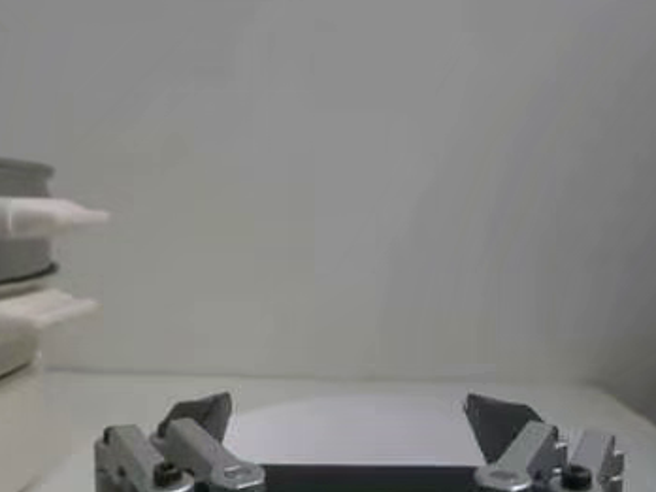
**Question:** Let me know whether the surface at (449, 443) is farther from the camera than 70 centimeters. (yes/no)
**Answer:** No.

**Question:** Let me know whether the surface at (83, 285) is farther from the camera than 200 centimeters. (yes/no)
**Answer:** No.

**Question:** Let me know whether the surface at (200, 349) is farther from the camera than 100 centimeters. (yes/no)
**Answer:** No.

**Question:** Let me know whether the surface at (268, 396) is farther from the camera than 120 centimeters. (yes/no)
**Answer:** No.

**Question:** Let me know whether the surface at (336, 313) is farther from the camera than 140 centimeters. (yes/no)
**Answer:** No.

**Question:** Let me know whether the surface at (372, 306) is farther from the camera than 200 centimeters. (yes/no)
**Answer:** No.

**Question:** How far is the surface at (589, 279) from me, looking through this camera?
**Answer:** 71.5 centimeters.

